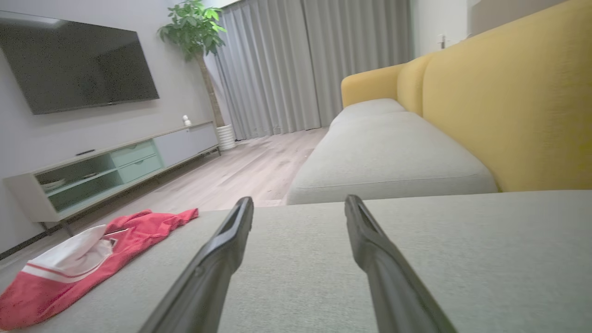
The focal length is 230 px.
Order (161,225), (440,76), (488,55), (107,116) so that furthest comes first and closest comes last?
(107,116), (440,76), (488,55), (161,225)

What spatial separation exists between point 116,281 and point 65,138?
2.343 meters

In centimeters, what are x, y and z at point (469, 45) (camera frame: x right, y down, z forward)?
(60.7, -48.6, 76.5)

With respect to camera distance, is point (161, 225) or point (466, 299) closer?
point (466, 299)

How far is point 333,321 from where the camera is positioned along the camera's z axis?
21.7 centimetres

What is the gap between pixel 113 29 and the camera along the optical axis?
2205 mm

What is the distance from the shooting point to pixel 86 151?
2.026 meters

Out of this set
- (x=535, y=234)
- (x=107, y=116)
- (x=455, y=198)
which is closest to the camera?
(x=535, y=234)

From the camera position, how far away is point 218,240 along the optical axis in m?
0.085

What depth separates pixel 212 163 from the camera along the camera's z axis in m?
2.878

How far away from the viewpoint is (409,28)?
3.068m

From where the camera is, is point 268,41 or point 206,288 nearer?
point 206,288

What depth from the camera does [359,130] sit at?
1088 mm

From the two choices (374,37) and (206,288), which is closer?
(206,288)

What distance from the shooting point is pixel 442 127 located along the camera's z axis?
3.312ft

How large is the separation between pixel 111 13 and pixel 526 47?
11.029 ft

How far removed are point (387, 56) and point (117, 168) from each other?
359.8 centimetres

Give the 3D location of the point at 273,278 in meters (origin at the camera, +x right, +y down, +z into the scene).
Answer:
(-0.028, 0.118, 0.286)

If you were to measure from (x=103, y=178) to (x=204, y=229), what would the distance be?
2.039 meters

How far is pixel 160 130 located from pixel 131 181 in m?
1.006

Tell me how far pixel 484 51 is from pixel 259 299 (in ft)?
2.844

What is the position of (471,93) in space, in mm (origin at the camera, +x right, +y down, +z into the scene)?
(559, -289, 703)

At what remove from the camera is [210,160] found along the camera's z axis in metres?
3.137
